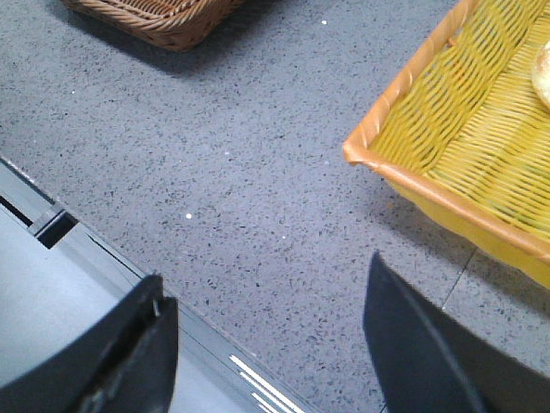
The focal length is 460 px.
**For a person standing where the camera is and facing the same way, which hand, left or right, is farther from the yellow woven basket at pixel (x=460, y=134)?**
Left.

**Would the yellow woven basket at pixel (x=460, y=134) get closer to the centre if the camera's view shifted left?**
No.

